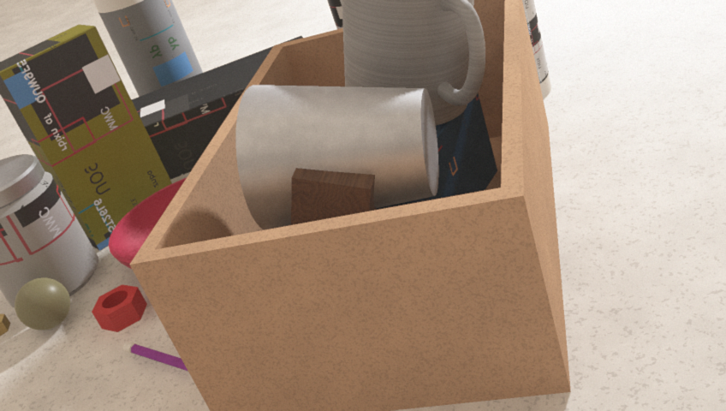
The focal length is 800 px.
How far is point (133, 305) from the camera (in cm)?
58.6
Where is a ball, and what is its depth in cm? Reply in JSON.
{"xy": [42, 304], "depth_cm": 59.8}
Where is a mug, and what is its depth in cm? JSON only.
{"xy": [416, 49], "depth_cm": 50.0}
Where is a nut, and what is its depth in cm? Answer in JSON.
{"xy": [119, 308], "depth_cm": 58.1}
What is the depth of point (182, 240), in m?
0.442
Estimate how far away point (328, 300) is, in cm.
40.0
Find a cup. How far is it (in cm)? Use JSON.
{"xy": [334, 143], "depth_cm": 43.7}
